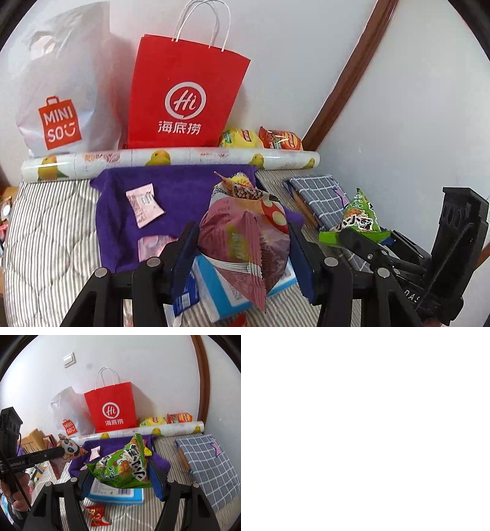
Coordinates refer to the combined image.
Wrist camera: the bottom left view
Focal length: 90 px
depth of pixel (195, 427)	37 centimeters
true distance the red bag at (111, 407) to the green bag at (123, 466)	38 centimeters
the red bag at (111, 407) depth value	42 centimeters
